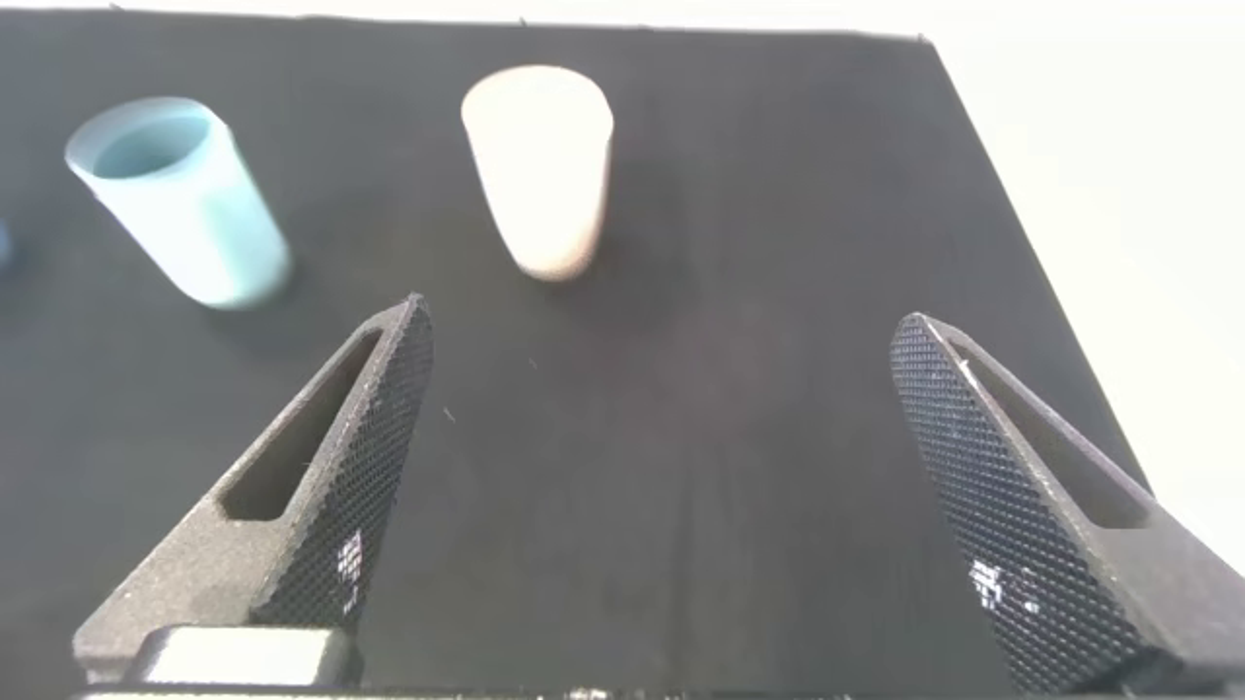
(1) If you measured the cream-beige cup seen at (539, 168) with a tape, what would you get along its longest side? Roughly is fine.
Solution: 13 centimeters
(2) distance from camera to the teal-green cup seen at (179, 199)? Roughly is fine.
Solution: 33 centimeters
